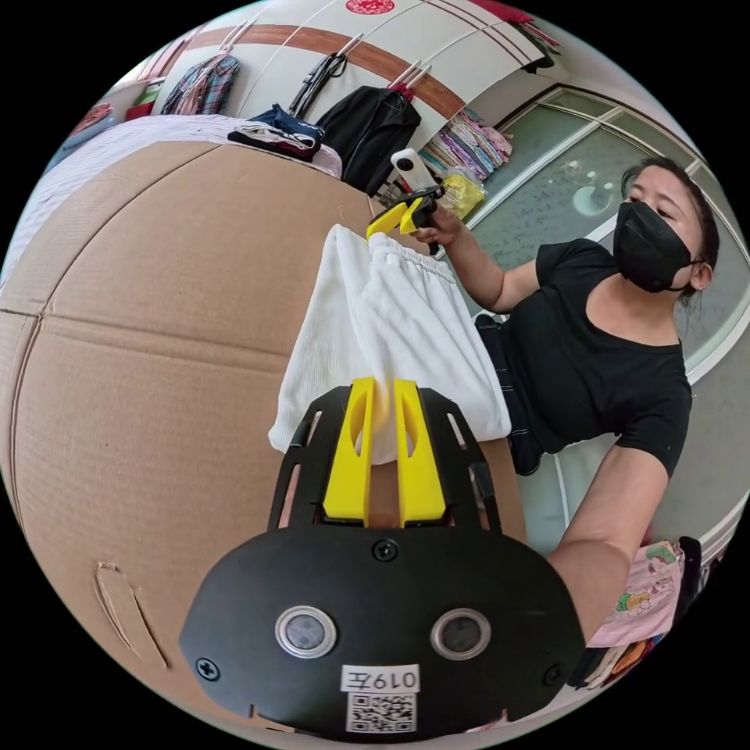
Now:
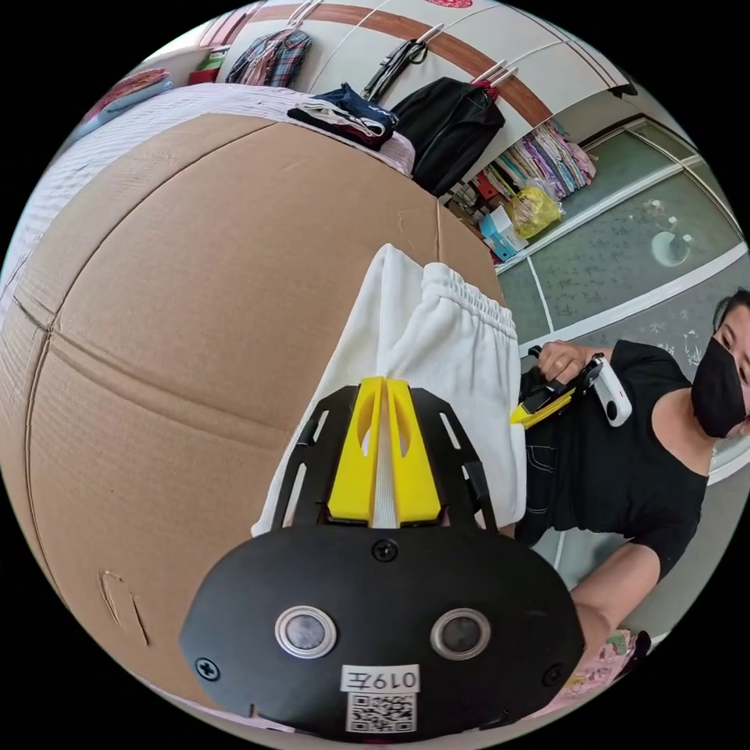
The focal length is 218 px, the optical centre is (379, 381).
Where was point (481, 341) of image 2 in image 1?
[428, 282]
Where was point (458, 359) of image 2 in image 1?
[411, 293]
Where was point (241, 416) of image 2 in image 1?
[242, 347]
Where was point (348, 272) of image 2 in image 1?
[309, 247]
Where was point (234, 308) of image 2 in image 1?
[225, 272]
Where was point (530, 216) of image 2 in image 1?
[455, 202]
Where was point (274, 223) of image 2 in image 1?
[243, 217]
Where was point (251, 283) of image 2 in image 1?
[236, 255]
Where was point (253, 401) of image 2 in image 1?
[252, 334]
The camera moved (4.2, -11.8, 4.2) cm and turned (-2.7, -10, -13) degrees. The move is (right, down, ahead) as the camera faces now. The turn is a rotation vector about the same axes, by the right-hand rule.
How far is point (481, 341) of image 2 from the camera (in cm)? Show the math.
Match in image 1: (428, 282)
Lens distortion: too large to triangulate
Depth ≈ 34.4 cm
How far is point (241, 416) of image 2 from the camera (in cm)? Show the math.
Match in image 1: (242, 347)
Lens distortion: too large to triangulate
Depth ≈ 20.2 cm
